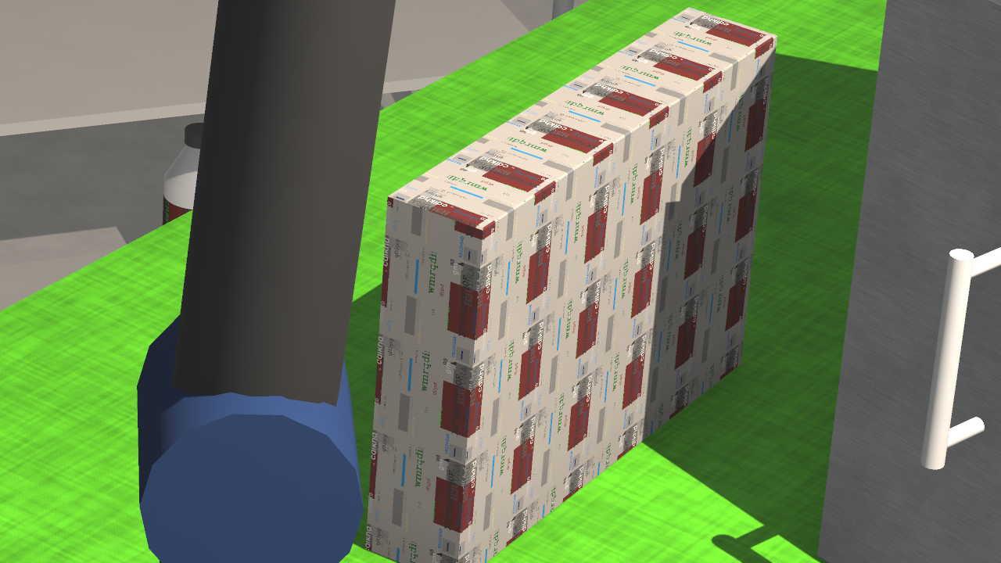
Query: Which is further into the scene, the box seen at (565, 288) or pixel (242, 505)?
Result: I'd go with the box seen at (565, 288).
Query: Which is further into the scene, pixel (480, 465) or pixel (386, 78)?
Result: I'd go with pixel (386, 78).
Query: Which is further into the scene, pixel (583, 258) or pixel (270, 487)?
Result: I'd go with pixel (583, 258).
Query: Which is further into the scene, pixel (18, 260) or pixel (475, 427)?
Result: I'd go with pixel (18, 260).
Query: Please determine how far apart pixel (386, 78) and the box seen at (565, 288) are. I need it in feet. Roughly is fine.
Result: Around 6 feet, point to point.
